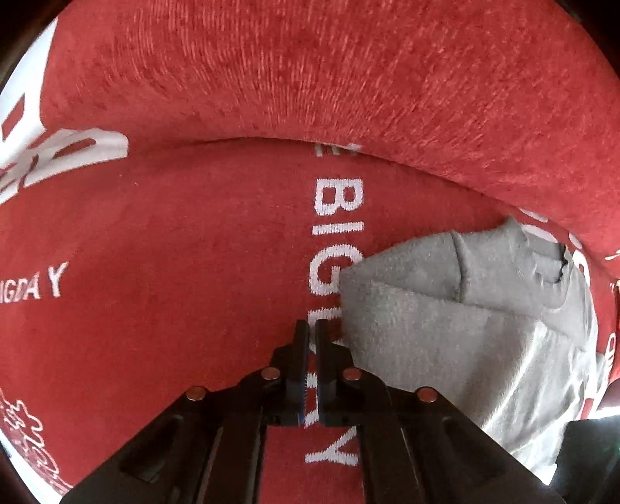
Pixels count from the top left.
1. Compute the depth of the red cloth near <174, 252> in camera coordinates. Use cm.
Around 14.9cm.
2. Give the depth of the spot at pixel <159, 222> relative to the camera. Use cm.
Depth: 15.1cm.
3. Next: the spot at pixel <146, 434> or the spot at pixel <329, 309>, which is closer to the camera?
Going with the spot at pixel <146, 434>.
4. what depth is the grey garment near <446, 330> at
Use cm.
Close to 14.7cm.
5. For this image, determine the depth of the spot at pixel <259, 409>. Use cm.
Close to 6.1cm.
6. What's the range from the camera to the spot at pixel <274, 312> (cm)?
Estimated at 15.0cm.
